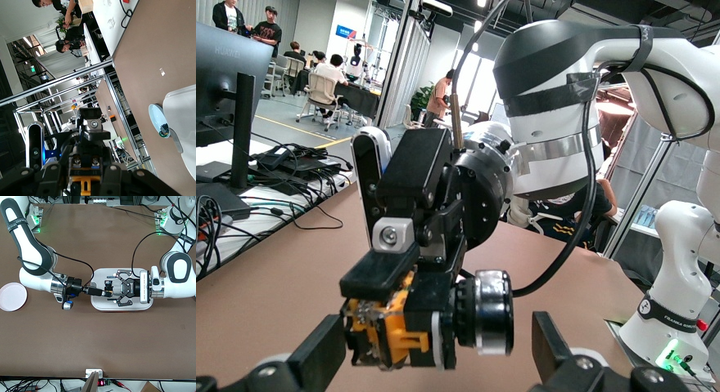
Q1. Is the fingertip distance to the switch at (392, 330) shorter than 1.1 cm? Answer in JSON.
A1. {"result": false}

